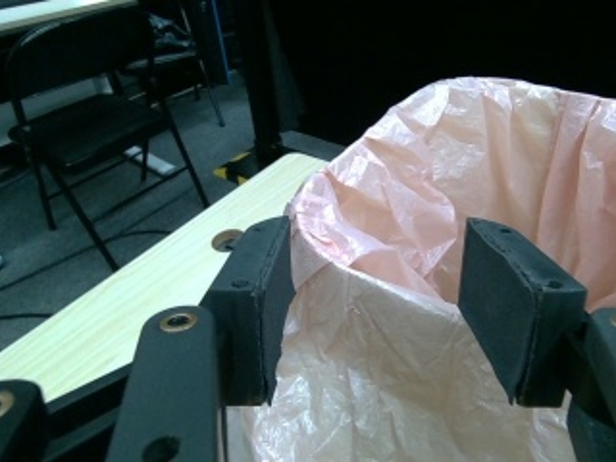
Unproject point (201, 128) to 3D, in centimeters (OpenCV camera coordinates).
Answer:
(-57.4, -55.9, 231.9)

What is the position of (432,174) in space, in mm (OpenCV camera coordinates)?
(62, -28, 204)

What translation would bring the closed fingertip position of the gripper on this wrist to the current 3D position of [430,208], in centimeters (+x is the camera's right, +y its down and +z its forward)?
(3.9, -1.8, 8.3)

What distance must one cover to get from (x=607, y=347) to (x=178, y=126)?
98.45 inches

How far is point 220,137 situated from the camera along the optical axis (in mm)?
2225

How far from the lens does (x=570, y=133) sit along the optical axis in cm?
20.5

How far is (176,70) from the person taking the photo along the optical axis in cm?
247.4

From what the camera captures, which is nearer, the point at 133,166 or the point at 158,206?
the point at 158,206

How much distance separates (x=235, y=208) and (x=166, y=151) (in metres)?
1.605

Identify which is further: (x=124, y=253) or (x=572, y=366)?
(x=124, y=253)

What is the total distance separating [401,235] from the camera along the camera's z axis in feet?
0.618

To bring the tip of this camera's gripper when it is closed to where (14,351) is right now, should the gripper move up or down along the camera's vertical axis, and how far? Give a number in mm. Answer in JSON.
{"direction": "down", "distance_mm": 127}

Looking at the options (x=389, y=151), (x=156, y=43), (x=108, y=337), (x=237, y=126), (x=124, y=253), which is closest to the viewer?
(x=389, y=151)

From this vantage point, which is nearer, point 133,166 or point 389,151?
point 389,151

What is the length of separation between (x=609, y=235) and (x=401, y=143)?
0.397 ft

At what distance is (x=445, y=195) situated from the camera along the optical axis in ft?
0.693

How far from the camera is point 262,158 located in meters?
1.918

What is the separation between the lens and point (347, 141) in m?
1.716

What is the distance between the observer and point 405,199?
0.185 meters

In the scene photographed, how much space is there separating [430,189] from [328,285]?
4.31 inches

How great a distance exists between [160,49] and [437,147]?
211.2cm

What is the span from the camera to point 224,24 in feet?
7.769

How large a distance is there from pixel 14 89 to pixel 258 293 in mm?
1352

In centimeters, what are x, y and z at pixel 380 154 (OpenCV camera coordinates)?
(3.2, -3.3, 18.2)

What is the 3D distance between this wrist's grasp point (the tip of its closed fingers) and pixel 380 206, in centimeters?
6.8

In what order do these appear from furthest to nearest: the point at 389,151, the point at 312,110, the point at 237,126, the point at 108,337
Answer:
the point at 237,126, the point at 312,110, the point at 108,337, the point at 389,151

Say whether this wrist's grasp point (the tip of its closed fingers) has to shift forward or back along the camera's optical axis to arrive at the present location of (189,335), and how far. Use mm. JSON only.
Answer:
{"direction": "back", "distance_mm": 44}
